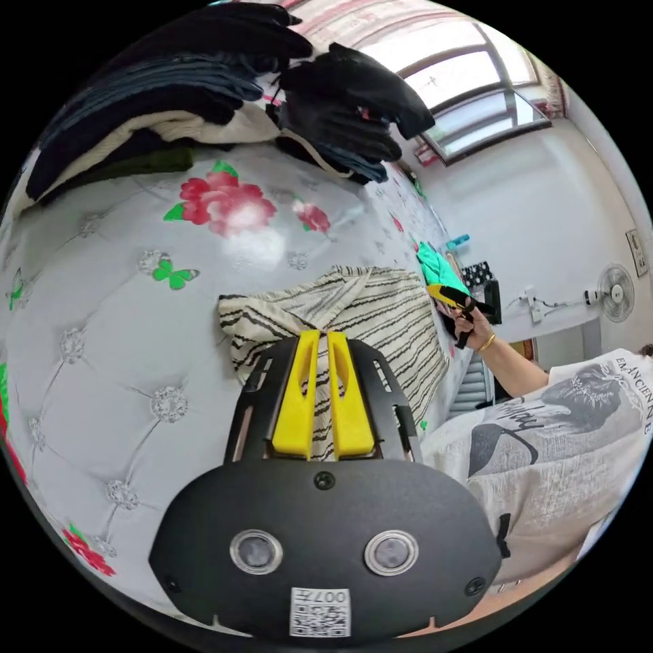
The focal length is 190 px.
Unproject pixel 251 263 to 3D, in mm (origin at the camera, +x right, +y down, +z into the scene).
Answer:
(-98, -89, 228)

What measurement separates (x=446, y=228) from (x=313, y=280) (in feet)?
6.84

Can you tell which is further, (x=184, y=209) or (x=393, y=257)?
(x=393, y=257)

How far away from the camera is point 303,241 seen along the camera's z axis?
0.980ft

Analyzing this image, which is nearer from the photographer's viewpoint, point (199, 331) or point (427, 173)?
point (199, 331)

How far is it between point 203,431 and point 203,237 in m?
0.22

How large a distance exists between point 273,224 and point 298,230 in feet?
0.16

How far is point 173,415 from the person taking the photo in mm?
135

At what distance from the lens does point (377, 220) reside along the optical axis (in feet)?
1.75

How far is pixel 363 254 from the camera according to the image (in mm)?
411

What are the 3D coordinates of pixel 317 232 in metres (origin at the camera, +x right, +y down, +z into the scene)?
(-0.018, -0.185, 0.329)

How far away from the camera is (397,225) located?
0.66 metres

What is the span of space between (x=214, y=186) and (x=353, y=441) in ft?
1.15

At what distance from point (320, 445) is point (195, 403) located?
0.15 metres

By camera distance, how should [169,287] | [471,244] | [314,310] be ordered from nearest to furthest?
[169,287]
[314,310]
[471,244]

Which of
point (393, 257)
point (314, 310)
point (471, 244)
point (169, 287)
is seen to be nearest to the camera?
point (169, 287)

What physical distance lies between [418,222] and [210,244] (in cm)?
117.8

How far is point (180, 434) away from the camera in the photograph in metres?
0.13

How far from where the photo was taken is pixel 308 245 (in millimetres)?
304

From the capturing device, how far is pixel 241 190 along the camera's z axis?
9.48 inches

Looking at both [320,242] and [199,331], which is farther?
[320,242]

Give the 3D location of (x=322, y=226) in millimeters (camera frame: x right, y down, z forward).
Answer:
(-9, -208, 344)

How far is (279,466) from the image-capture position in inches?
1.92
